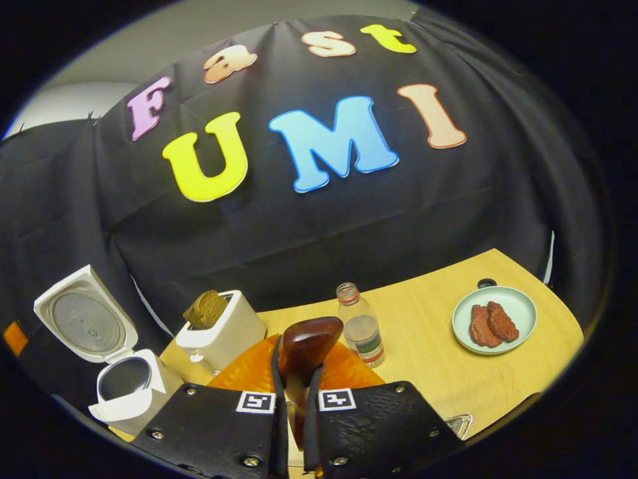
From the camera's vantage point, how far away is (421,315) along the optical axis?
0.42 metres

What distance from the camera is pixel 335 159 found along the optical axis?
606 millimetres

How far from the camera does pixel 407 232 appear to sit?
648 mm

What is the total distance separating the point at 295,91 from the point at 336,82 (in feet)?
0.48

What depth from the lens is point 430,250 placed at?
0.66m

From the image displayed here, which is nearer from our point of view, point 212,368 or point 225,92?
point 212,368

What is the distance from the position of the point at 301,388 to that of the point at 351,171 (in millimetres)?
625

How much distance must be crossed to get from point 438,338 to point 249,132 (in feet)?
2.65

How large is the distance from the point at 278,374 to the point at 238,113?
2.554 feet

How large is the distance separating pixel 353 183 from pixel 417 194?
20.9 centimetres

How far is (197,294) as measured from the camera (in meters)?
0.72

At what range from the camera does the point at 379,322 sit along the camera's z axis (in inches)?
17.82

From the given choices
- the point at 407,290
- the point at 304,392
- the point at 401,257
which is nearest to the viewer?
the point at 304,392

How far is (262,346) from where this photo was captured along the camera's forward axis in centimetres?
11.1

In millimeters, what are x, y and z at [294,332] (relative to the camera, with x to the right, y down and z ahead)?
(-10, 46, 86)

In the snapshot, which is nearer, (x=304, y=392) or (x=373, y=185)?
(x=304, y=392)

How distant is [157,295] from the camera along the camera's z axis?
695 millimetres

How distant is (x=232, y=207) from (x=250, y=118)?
353mm

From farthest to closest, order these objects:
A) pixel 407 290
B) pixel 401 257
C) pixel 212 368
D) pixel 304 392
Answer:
pixel 401 257 → pixel 407 290 → pixel 212 368 → pixel 304 392

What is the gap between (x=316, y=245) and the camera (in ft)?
2.21

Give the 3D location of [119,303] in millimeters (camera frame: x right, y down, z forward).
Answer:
(-872, 326, 592)

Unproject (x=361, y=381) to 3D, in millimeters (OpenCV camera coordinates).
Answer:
(23, 76, 79)
